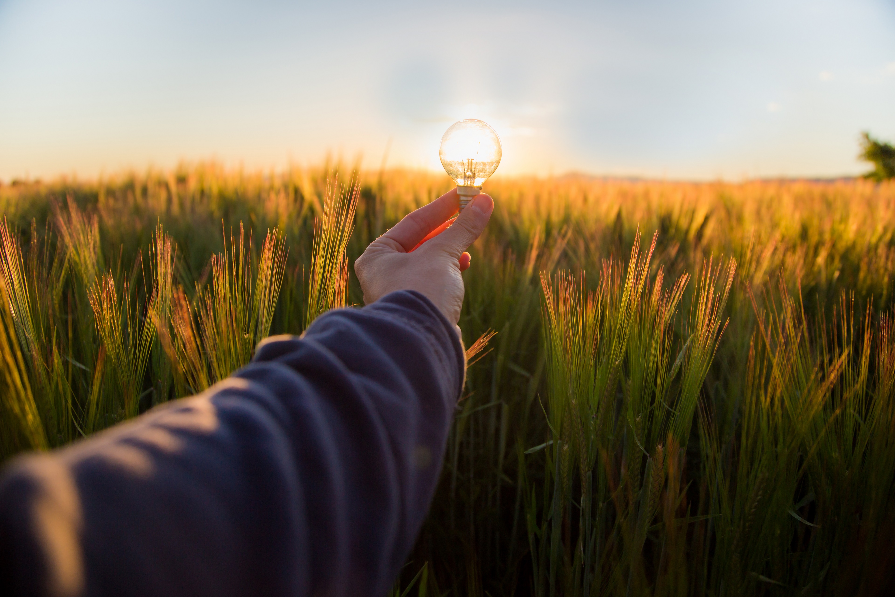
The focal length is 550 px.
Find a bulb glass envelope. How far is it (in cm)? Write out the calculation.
Position in the image: (470, 152)
Edge pixels: (468, 186), (472, 118)
Size in the image = √((472 - 468)² + (186 - 118)²) = 68 px
Real size ≈ 5.0 cm
Depth = focal length · real size / size in the image = 550 · 5.0 / 68 = 40.4 cm
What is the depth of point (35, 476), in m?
0.149
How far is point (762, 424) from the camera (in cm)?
33.4
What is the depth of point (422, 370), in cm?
23.6
